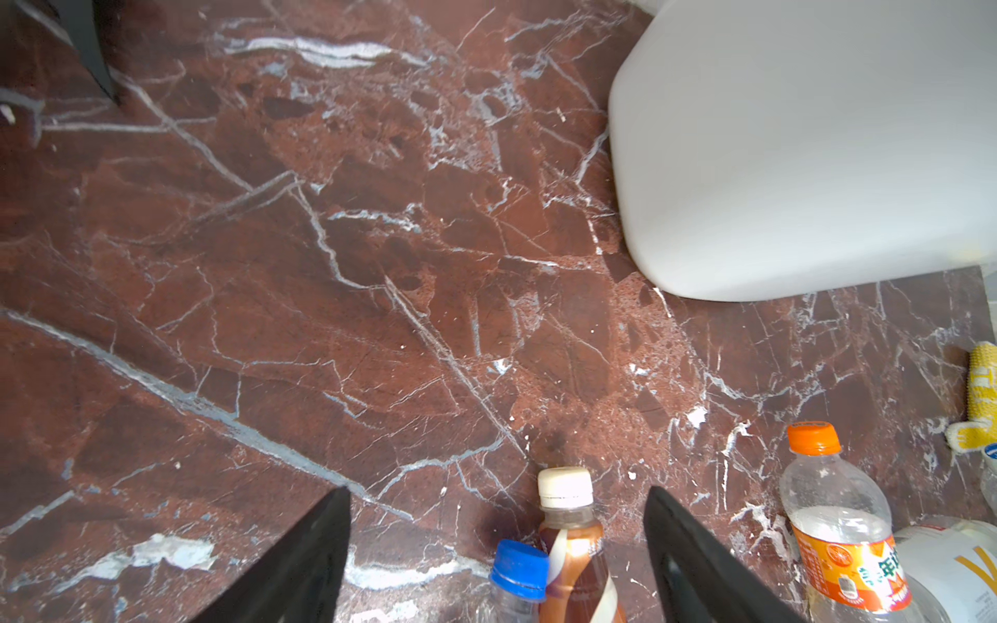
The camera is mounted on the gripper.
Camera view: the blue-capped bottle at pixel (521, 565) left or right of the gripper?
Right
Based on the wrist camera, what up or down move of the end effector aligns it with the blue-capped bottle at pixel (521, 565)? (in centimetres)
Down by 11 centimetres
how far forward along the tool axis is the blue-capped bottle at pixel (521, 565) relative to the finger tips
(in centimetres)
5 centimetres
